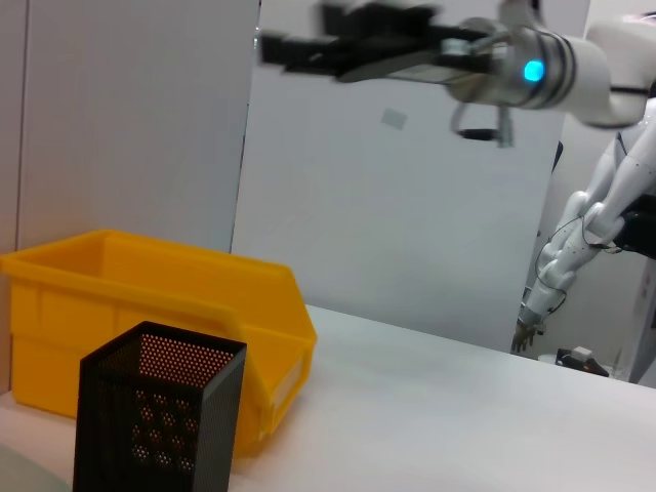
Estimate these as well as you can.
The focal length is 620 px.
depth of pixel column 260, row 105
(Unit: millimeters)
822mm.
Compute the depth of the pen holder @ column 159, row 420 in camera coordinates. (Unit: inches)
13.1in.
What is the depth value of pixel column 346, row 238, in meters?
0.832m.
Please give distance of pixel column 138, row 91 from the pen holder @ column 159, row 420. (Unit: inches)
14.2in.
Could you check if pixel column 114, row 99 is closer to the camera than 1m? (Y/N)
Y.
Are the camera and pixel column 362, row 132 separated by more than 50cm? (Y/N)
Y.
